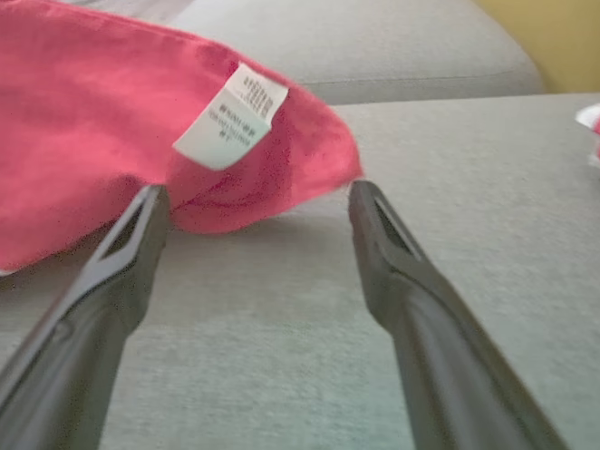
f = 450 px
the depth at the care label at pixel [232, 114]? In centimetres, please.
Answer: 18.3 centimetres
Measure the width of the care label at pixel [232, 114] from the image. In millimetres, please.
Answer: 26 millimetres
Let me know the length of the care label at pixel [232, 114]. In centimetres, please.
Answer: 4.7 centimetres
